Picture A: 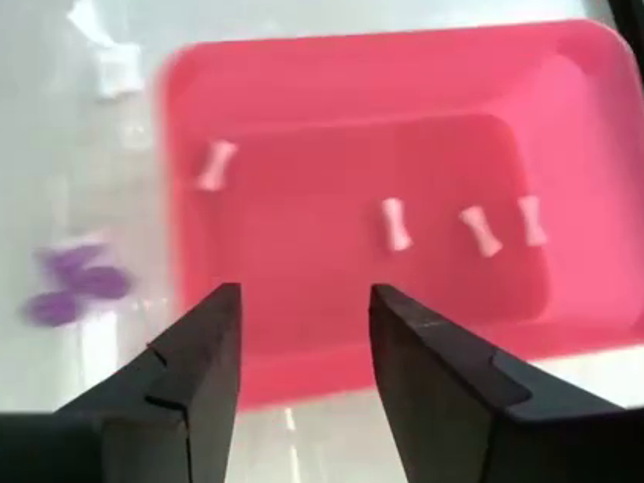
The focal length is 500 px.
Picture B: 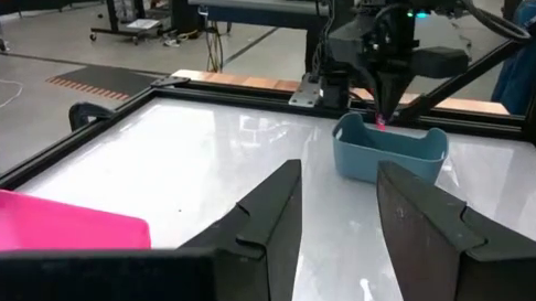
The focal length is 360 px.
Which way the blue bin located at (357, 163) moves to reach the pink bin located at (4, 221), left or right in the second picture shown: left.
